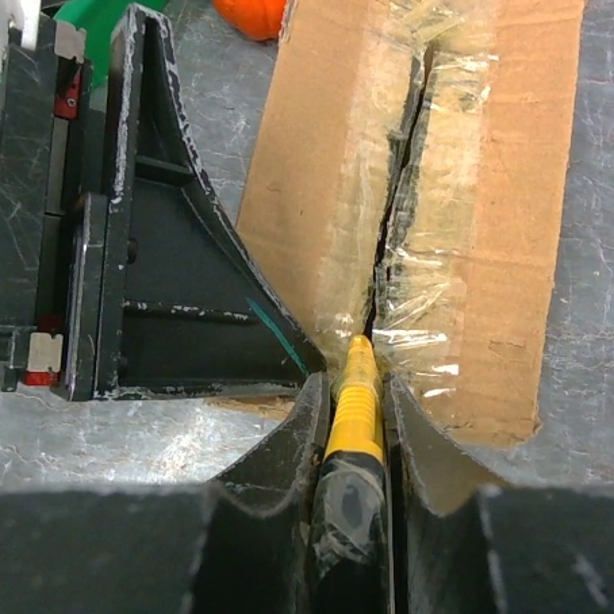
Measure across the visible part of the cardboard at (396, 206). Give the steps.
Physical size ≈ 11.9 cm
Opposite edges: (246, 189), (559, 225)
Apparent size = √((559 - 246)² + (225 - 189)²) = 315 px
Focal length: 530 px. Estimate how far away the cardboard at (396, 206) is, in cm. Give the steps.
Distance from the camera = focal length · physical size / apparent size = 530 · 11.9 / 315 = 20.0 cm
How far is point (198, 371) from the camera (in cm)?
15.4
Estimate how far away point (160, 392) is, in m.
0.14
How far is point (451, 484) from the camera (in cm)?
7.7
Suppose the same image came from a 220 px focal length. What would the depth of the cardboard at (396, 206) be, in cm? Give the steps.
Distance from the camera = focal length · physical size / apparent size = 220 · 11.9 / 315 = 8.3 cm
